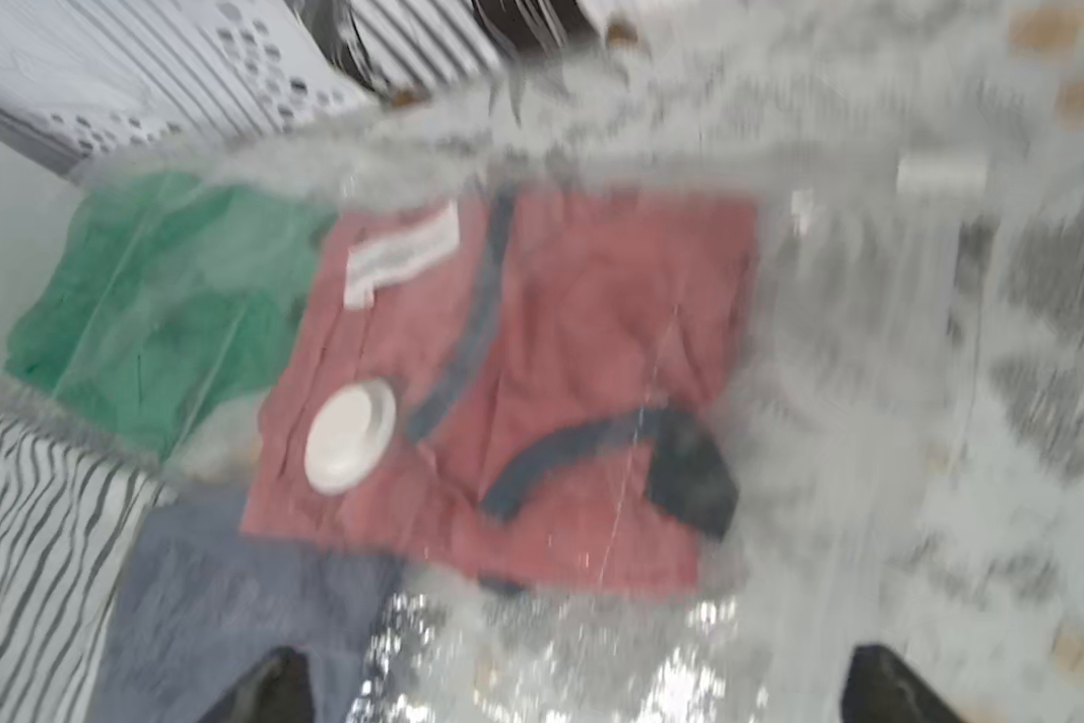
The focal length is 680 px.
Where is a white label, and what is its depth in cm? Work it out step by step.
Location: (400, 254)
Opposite edges: (344, 287), (458, 216)
Span in the image = √((458 - 344)² + (287 - 216)²) = 134 px
Physical span ≈ 8.0 cm
Distance from the camera = focal length × physical span / span in the image = 680 × 8.0 / 134 = 40.6 cm
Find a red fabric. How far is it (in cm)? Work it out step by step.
Location: (623, 291)
Opposite edges: (465, 572), (536, 185)
Span in the image = √((536 - 465)² + (572 - 185)²) = 393 px
Physical span ≈ 18.1 cm
Distance from the camera = focal length × physical span / span in the image = 680 × 18.1 / 393 = 31.3 cm
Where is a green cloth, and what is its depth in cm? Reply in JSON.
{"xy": [156, 330], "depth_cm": 46.4}
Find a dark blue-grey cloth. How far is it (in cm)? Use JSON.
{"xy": [224, 596], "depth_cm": 38.0}
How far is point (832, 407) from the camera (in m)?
0.279
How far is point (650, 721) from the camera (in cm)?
26.4
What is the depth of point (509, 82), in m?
0.448
